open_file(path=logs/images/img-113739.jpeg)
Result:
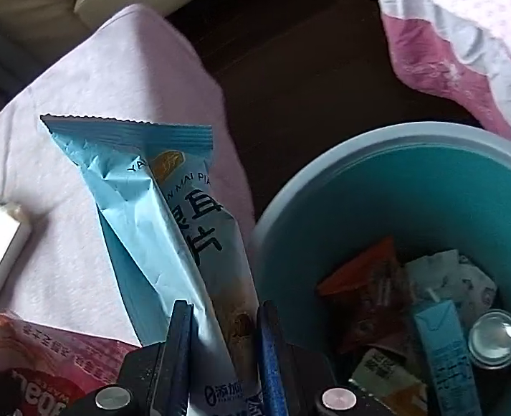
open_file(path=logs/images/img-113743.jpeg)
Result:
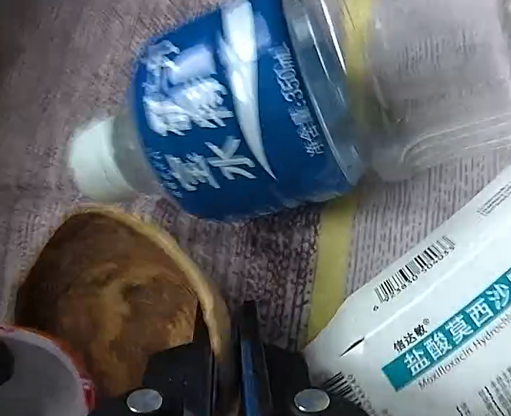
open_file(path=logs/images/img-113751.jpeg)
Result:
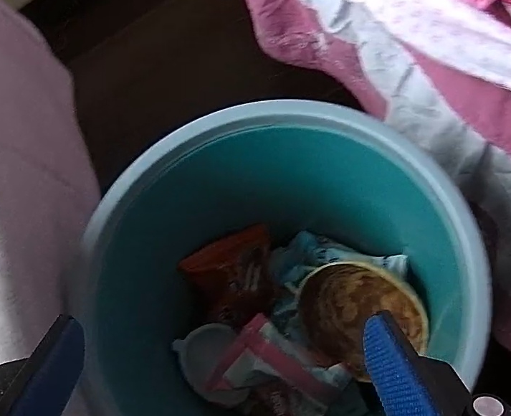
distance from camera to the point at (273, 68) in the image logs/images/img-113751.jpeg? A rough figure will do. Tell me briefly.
About 33 inches.

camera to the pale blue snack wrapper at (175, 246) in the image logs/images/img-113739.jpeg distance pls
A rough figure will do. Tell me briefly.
4 inches, roughly.

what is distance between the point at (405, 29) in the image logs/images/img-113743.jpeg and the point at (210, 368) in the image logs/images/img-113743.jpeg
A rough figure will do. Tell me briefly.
About 3 inches.

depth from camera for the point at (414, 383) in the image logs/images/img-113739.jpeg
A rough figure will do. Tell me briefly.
Close to 13 inches.

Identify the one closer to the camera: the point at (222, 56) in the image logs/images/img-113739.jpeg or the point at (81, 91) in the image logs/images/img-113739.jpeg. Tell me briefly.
the point at (81, 91) in the image logs/images/img-113739.jpeg

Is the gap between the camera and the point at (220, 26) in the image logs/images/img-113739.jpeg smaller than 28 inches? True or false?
false

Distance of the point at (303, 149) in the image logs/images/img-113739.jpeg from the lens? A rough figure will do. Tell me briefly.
37 inches.

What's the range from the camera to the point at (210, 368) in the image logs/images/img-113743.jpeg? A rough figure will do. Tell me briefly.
I'd say 4 inches.

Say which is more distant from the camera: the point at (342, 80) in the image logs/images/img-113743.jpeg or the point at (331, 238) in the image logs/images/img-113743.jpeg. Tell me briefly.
My answer is the point at (331, 238) in the image logs/images/img-113743.jpeg.

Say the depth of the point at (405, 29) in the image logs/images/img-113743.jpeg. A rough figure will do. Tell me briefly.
Estimated at 3 inches.

